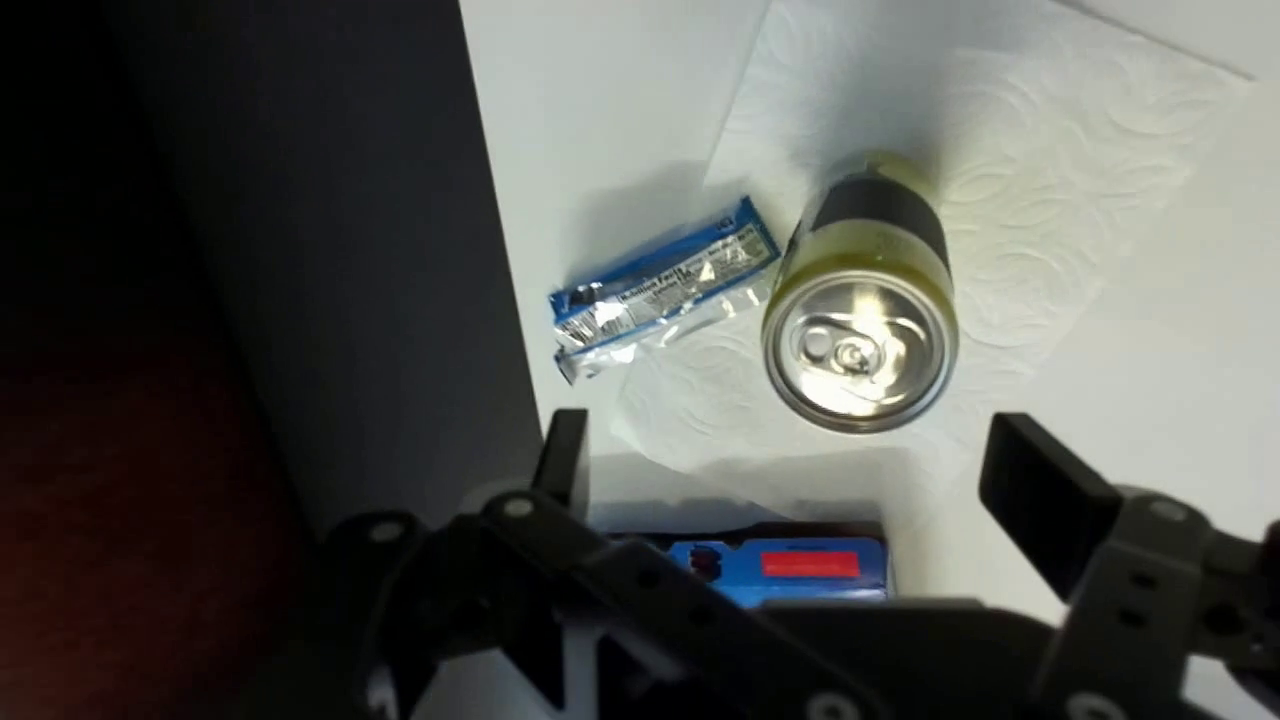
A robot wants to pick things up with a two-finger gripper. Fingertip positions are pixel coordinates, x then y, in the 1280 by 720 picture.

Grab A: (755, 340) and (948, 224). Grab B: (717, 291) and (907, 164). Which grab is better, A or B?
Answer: A

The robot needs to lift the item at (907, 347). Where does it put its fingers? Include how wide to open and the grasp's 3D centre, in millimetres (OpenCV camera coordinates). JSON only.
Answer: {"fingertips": [[736, 302], [987, 316]], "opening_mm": 77, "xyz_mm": [68, -17, 235]}

